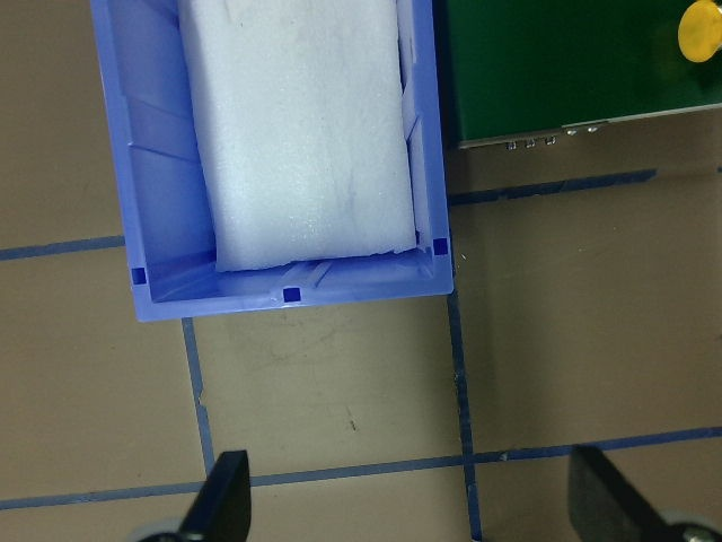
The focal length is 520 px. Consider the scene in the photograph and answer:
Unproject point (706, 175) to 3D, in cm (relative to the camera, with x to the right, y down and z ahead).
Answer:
(29.3, -8.1, 44.7)

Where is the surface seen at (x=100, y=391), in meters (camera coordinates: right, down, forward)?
(-0.245, 0.112, 0.482)

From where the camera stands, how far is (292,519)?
1.621ft

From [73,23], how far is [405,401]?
438 mm

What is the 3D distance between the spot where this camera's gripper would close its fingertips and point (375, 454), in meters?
0.343

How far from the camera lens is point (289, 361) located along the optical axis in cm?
47.5

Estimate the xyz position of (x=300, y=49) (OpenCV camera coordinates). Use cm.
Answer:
(-5.2, -17.4, 41.2)

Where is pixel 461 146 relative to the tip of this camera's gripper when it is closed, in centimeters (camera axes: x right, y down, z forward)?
(5.8, -14.9, 22.0)

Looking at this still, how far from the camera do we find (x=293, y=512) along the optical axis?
19.41 inches

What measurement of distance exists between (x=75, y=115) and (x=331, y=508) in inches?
16.64

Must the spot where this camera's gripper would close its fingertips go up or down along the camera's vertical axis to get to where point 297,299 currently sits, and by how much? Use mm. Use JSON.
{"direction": "up", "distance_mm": 40}

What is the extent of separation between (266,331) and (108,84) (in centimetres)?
23.9

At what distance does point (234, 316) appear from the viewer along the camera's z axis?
1.545 ft

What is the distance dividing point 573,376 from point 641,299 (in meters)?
0.090

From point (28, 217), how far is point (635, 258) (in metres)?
0.539

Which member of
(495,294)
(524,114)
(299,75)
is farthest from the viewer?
(495,294)

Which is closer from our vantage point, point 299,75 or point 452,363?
point 299,75

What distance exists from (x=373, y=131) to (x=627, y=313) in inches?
10.82

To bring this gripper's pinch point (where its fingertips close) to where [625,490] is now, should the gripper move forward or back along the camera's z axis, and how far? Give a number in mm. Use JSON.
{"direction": "back", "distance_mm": 42}

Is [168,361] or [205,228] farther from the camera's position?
[168,361]

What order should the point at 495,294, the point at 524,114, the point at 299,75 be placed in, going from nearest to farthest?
the point at 524,114
the point at 299,75
the point at 495,294

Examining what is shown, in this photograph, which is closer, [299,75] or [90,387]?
[299,75]

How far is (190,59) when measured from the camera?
0.413 meters

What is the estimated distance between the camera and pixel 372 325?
46.9cm

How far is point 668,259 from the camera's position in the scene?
457 millimetres

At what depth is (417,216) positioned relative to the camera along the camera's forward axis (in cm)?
40.9

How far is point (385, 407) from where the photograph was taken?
1.570ft
